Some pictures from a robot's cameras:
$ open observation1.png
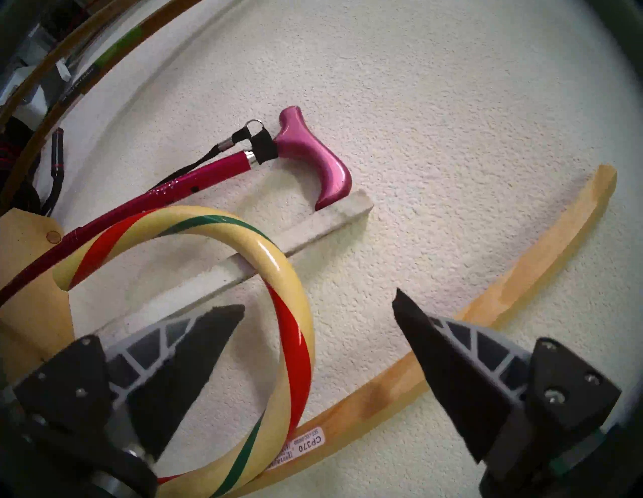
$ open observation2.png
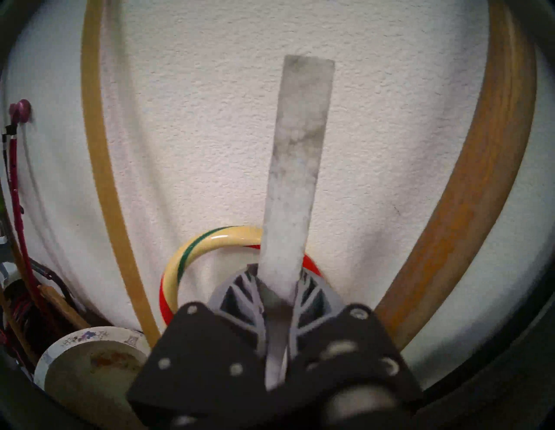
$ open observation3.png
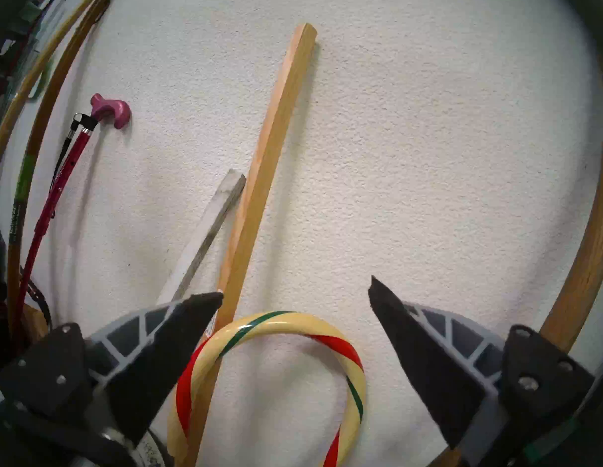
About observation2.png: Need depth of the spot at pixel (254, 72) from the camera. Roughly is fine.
162 mm
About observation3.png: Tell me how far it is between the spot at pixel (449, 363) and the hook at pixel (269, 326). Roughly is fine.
180 mm
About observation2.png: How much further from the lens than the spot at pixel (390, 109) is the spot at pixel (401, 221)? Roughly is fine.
36 mm
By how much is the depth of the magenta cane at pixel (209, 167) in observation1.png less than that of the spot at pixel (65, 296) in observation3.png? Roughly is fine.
197 mm
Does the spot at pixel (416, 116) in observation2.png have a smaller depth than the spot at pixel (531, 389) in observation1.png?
no
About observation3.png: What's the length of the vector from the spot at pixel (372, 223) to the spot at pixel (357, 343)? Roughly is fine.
134 mm
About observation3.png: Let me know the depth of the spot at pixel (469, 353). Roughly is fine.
64 mm
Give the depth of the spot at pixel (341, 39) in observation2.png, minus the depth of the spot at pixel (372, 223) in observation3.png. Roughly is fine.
-117 mm
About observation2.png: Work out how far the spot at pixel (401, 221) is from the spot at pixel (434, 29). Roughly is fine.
160 mm
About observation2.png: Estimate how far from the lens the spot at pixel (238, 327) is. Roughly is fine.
73 mm
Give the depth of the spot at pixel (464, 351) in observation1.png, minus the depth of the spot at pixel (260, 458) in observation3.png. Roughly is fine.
-236 mm
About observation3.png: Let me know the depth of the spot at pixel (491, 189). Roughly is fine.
221 mm
